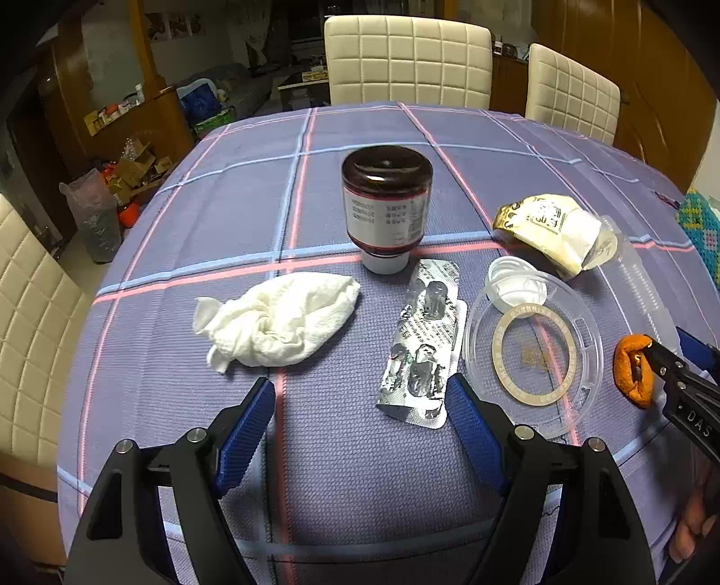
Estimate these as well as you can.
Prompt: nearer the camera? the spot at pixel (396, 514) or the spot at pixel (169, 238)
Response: spot at pixel (396, 514)

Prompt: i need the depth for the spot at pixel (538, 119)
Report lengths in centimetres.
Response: 48

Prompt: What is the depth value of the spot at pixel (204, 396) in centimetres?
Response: 13

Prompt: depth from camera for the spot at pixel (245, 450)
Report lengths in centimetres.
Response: 8

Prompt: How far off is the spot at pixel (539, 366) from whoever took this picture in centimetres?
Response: 13

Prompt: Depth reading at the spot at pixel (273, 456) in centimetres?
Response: 11

